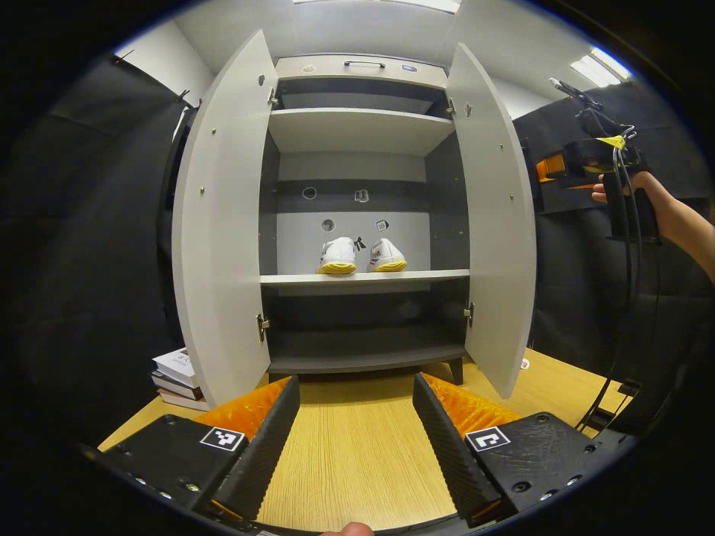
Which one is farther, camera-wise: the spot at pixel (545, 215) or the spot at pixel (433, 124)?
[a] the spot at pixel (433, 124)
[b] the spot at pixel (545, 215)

[b]

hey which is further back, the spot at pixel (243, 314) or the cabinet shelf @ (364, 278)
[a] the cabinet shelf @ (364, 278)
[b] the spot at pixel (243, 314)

[a]

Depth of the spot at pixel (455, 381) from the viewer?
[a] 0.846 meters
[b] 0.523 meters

[b]

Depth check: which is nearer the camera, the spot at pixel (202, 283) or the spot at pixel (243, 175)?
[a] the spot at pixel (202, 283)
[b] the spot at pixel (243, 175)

[a]

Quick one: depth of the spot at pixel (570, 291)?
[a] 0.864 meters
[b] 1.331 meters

[a]

